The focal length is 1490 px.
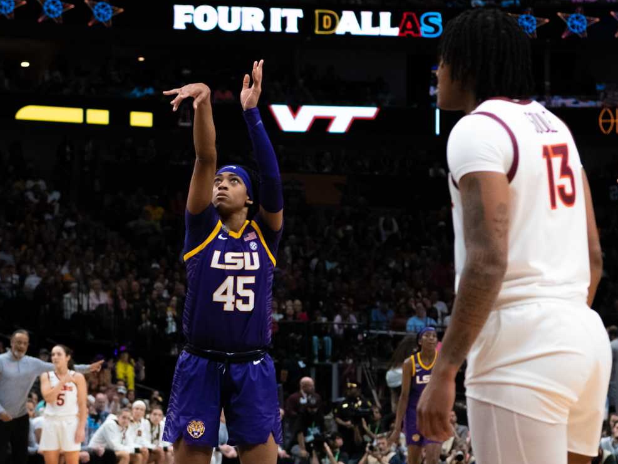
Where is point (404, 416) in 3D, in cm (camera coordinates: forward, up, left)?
(1860, -229, -118)

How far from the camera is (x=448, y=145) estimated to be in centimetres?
433

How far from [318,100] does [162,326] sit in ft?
43.5

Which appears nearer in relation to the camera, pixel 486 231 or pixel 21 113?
pixel 486 231

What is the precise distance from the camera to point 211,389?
25.3ft

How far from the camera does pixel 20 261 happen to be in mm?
32663

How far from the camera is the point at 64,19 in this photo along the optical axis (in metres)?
39.4

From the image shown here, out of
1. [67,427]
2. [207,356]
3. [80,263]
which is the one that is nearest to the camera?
[207,356]

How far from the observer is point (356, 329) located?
3016 cm

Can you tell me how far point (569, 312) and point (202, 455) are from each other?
3.48 m

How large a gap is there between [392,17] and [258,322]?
34.0m

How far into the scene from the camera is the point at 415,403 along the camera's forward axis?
18.8 m

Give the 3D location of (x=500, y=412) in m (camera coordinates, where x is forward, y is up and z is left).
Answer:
(4.44, -0.53, -0.56)

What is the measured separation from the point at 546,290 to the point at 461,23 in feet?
3.15

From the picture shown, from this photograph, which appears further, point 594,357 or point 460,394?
point 460,394

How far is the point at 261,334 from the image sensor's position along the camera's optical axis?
7.88 meters

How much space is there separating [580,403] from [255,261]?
3304 millimetres

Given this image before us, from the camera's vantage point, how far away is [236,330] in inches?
306

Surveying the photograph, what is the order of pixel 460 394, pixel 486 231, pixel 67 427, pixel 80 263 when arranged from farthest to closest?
pixel 80 263 → pixel 460 394 → pixel 67 427 → pixel 486 231

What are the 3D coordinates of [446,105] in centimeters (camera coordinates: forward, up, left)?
(497, 42, -45)

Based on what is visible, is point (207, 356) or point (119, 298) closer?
point (207, 356)

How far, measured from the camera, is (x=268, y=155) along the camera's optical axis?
763cm

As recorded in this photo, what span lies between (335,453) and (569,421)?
20319 millimetres
